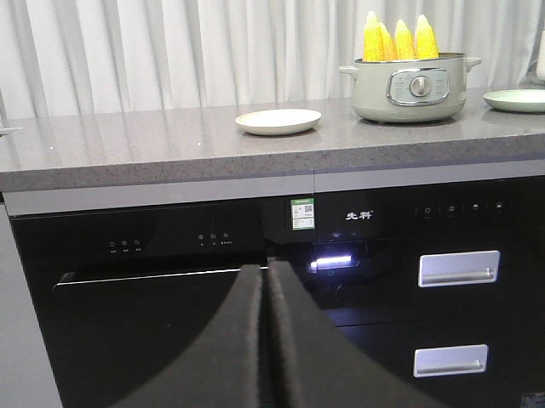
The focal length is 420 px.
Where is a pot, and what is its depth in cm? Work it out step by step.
Position in the image: (415, 89)
Edges: (409, 60), (414, 121)
Size in pixels = √((414 - 409)² + (121 - 60)²) = 61 px
Physical size ≈ 12.4 cm
Distance from the camera = focal length × physical size / size in pixels = 420 × 12.4 / 61 = 85.4 cm
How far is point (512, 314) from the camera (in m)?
0.92
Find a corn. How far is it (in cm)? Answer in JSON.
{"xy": [427, 46], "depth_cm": 97.6}
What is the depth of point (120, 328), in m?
0.89
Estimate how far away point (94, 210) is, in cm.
81.2
